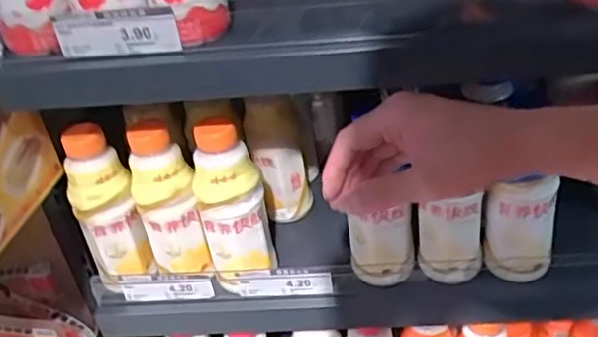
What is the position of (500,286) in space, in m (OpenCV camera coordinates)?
(0.209, 0.123, 0.661)

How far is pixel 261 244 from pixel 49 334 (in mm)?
283

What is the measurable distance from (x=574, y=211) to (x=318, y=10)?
0.33m

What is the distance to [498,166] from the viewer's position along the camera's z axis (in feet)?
1.24

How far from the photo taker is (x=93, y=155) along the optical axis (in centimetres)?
63.9

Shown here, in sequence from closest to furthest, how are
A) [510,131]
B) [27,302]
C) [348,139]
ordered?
1. [510,131]
2. [348,139]
3. [27,302]

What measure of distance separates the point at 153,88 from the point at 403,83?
0.20m

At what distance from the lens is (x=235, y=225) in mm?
645

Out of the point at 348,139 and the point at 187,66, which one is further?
the point at 187,66

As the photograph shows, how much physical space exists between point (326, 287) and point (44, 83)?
34.4cm

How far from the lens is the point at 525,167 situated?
38.1cm

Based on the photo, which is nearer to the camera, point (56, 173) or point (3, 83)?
point (3, 83)

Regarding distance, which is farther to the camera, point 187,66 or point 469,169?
point 187,66

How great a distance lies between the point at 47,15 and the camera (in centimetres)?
51.7

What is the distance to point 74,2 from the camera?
0.51 meters

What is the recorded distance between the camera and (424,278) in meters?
0.67

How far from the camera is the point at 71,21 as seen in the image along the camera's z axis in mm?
510

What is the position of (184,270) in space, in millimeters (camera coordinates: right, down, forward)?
(-122, 108, 680)

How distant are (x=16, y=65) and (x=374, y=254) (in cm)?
38.0

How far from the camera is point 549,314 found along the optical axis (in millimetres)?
668

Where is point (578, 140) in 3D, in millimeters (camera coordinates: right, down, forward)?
(164, -17, 374)

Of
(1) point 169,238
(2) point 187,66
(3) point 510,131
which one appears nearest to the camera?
(3) point 510,131
